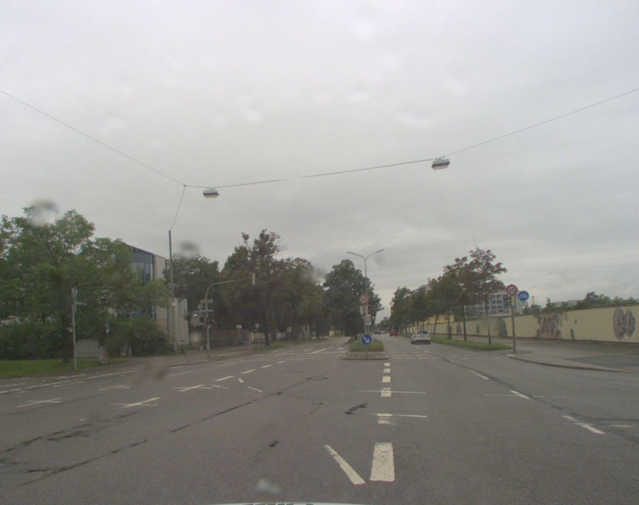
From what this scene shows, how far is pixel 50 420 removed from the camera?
27.5ft

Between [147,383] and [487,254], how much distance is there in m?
25.0

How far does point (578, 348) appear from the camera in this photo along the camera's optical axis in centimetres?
2674

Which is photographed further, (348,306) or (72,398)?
(348,306)

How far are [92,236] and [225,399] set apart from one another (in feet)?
74.7

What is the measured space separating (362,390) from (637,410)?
18.2ft

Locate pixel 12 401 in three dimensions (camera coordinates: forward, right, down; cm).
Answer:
(1201, -907, 424)

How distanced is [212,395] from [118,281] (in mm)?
26840

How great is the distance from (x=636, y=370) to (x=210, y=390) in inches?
545

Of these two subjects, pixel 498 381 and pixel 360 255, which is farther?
pixel 360 255

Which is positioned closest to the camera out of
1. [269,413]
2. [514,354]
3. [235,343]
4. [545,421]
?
[545,421]

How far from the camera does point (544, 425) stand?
7.06 meters

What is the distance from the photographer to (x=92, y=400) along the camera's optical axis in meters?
11.3

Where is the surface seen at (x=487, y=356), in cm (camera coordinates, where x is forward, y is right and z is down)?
(2438, 864, 547)

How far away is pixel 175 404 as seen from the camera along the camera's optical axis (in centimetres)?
984

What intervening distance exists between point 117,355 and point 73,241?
15.1 metres

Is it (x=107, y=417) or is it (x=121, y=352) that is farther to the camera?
(x=121, y=352)

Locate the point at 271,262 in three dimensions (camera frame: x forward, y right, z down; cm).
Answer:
(5195, -569, 116)

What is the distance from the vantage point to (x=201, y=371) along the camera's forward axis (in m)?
20.0

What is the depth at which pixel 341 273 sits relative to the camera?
204 feet

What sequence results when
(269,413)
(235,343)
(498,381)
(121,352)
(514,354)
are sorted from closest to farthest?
(269,413) → (498,381) → (514,354) → (121,352) → (235,343)

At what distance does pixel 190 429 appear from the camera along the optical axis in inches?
269

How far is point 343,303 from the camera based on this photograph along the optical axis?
2404 inches
